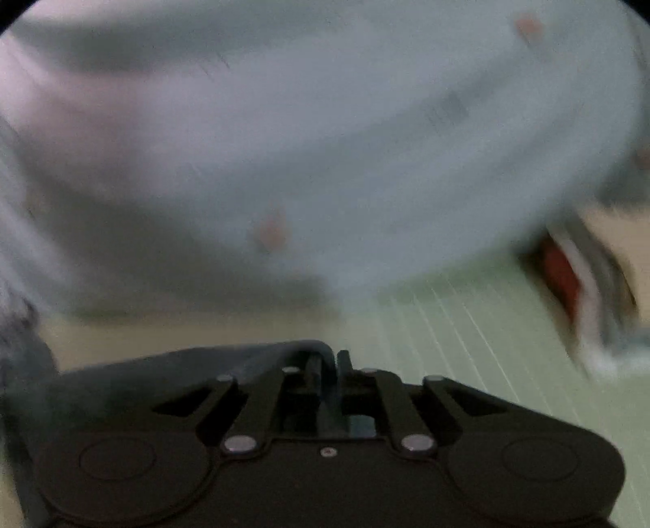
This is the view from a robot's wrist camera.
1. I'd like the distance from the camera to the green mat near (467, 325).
Approx. 42.4 cm
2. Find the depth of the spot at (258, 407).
Approx. 7.2 cm
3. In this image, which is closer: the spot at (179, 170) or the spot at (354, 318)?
The spot at (179, 170)
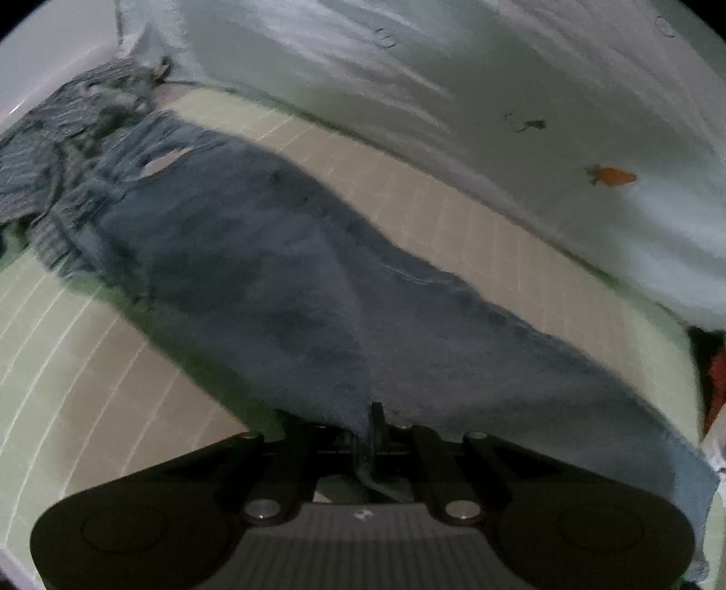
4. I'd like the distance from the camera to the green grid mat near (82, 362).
Approx. 18.4 cm
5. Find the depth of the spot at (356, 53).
Approx. 32.2 cm
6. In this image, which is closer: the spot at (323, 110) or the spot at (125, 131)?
The spot at (125, 131)
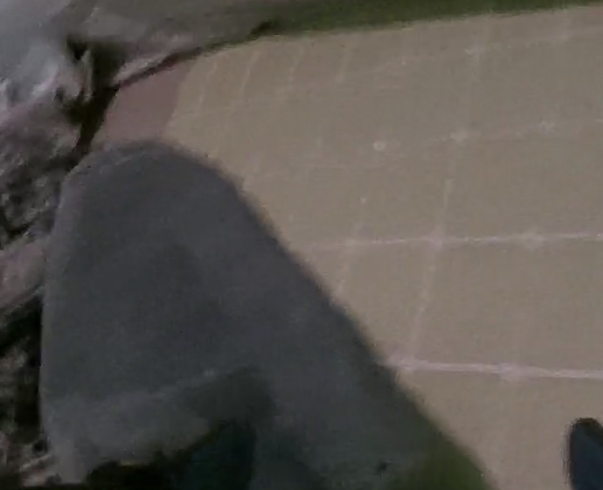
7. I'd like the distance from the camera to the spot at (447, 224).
Approx. 22.5 cm
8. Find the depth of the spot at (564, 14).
Approx. 23.6 cm
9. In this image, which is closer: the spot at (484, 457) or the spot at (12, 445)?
The spot at (484, 457)
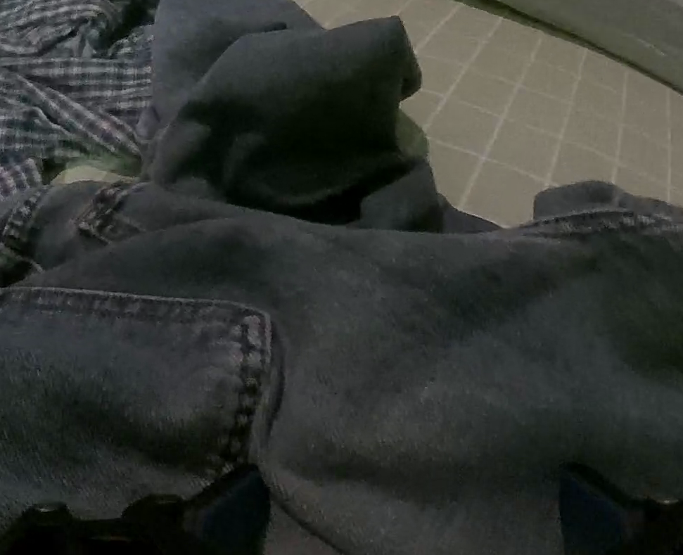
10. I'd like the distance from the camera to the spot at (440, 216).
Approx. 23.1 cm
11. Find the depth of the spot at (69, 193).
Approx. 18.9 cm
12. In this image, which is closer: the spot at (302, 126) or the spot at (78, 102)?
The spot at (302, 126)
